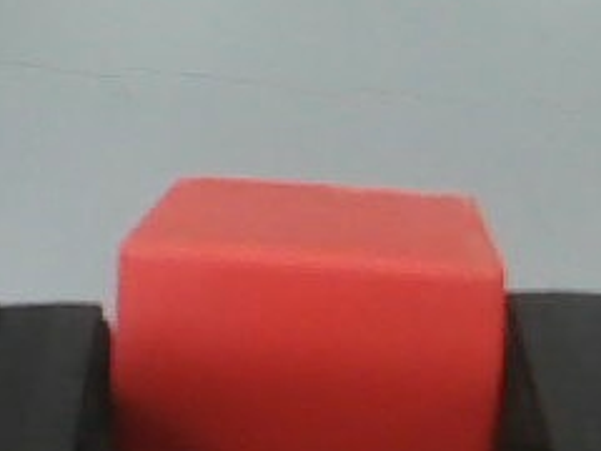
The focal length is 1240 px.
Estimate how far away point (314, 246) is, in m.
0.117
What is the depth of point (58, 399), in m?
0.103
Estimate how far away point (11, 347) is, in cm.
11.1
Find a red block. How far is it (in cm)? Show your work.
Location: (301, 439)
Opposite edges: (114, 394), (496, 423)
Size in pixels = √((496 − 114)² + (423 − 394)²) = 383 px
Actual size ≈ 3.6 cm
Distance = focal length × actual size ÷ size in pixels = 1240 × 3.6 ÷ 383 = 11.7 cm
